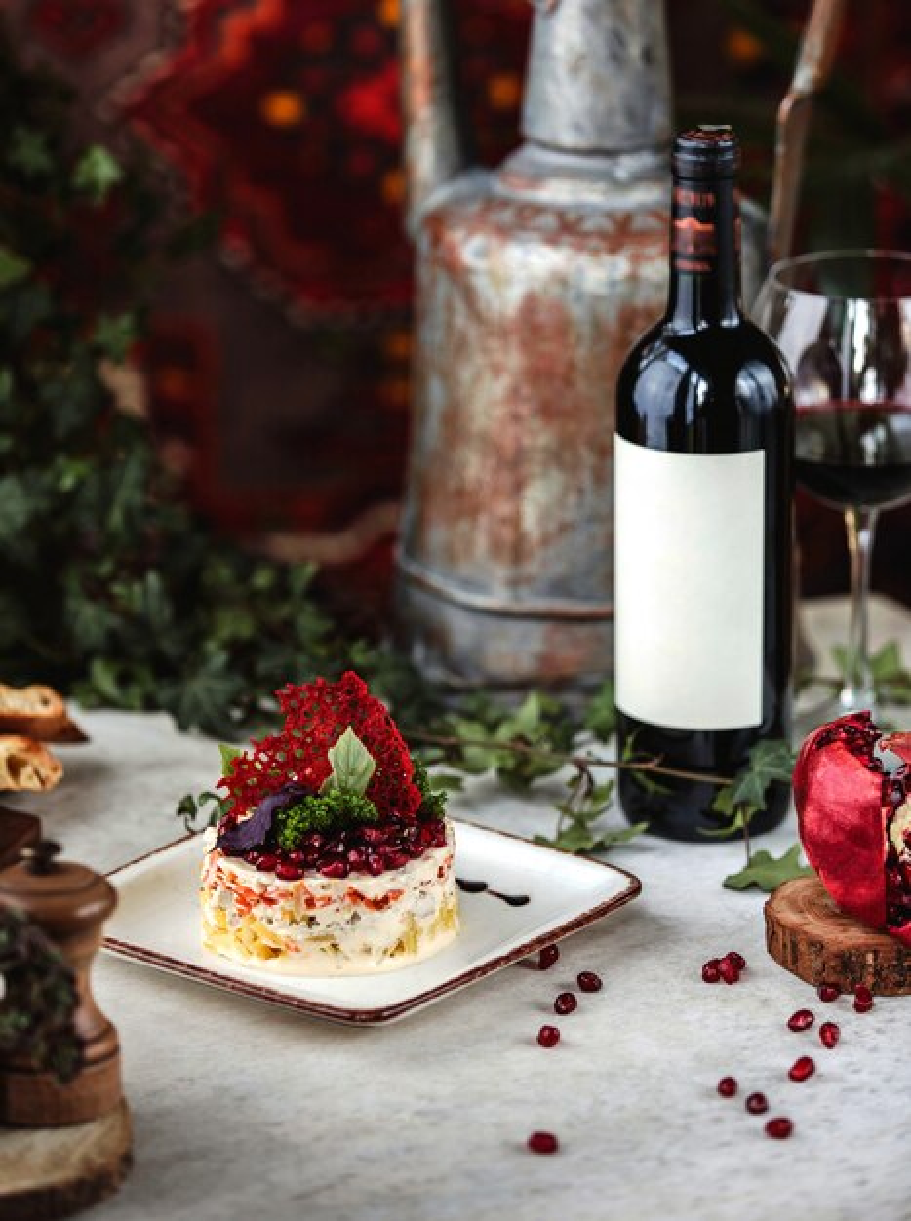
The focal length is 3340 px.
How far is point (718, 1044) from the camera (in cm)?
127.5
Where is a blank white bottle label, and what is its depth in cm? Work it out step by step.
Location: (689, 586)
Opposite edges: (685, 457), (693, 726)
Apparent size = sqrt((693 - 685)^2 + (726 - 457)^2) = 269 px
Real size: about 11.3 cm
Depth = focal length * real size / apparent size = 3340 * 11.3 / 269 = 140.3 cm
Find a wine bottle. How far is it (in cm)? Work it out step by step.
Location: (703, 513)
Opposite edges: (697, 835), (709, 127)
Apparent size = sqrt((709 - 697)^2 + (835 - 127)^2) = 708 px
Real size: about 29.7 cm
Depth = focal length * real size / apparent size = 3340 * 29.7 / 708 = 140.1 cm
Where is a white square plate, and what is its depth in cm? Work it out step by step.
Location: (389, 993)
Opposite edges: (104, 943), (638, 892)
Apparent size = sqrt((638 - 104)^2 + (943 - 892)^2) = 536 px
Real size: about 21.5 cm
Depth = focal length * real size / apparent size = 3340 * 21.5 / 536 = 134.0 cm
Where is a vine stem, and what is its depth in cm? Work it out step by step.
Location: (562, 757)
Opposite edges: (406, 734), (730, 781)
Apparent size = sqrt((730 - 406)^2 + (781 - 734)^2) = 327 px
Real size: about 14.1 cm
Depth = focal length * real size / apparent size = 3340 * 14.1 / 327 = 144.0 cm
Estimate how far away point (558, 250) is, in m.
1.572
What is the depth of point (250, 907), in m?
1.285
